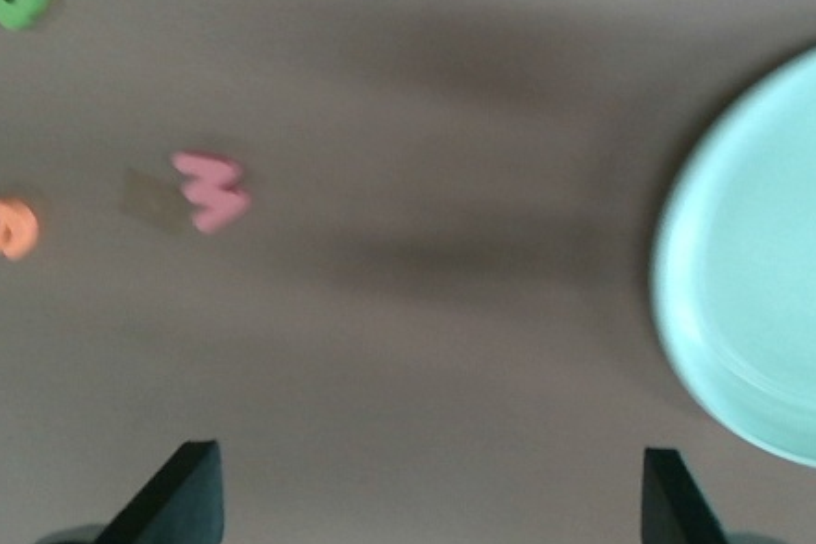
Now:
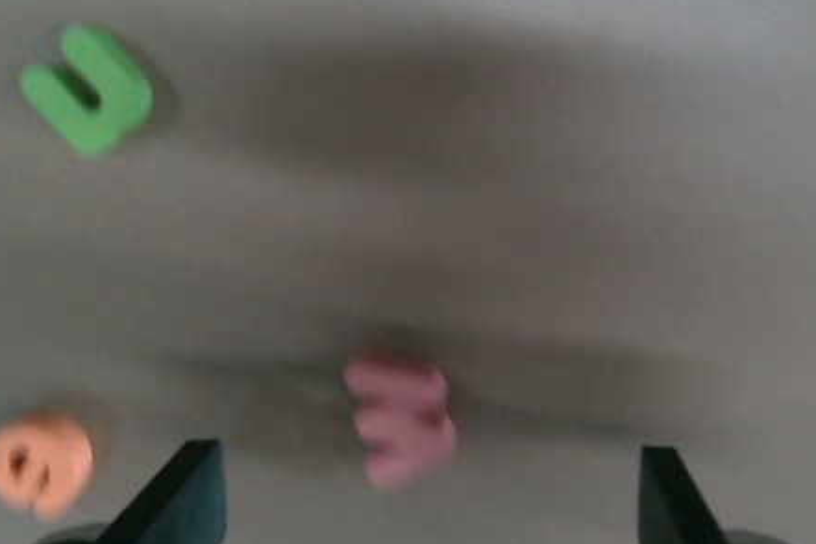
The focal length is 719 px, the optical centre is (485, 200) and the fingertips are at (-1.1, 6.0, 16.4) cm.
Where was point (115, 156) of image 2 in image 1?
[26, 29]
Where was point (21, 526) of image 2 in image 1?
out of view
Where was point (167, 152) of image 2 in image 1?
[58, 27]
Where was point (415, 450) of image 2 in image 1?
[223, 208]
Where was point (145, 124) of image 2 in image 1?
[43, 10]
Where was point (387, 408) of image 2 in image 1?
[202, 182]
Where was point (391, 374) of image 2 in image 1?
[202, 162]
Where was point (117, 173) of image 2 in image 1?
[28, 39]
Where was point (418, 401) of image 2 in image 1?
[221, 178]
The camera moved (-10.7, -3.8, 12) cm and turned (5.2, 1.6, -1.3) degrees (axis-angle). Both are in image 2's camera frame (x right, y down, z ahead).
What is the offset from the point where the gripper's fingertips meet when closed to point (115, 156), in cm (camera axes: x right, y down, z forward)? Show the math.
Match in image 1: (26, 29)
Lens distortion: too large to triangulate
Depth ≈ 18.0 cm
Right of the camera = (x - centre x) × depth / focal length = (115 - 485) × 18.0 / 719 = -9.3 cm
Down from the camera = (y - centre y) × depth / focal length = (156 - 200) × 18.0 / 719 = -1.1 cm
Offset = (right, down, depth) - fingertips = (-9.3, -1.1, 18.0) - (-1.1, 6.0, 16.4) = (-8.2, -7.1, 1.6) cm
Between the fingers? no
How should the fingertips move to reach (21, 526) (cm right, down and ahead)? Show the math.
Match in image 1: out of view, so can't triangulate
Depth ≈ 20.9 cm
Right of the camera ≈ -13.7 cm
Down from the camera ≈ 9.6 cm
Offset = (right, down, depth) - fingertips = (-13.7, 9.6, 20.9) - (-1.1, 6.0, 16.4) = (-12.6, 3.6, 4.5) cm
Between the fingers? no
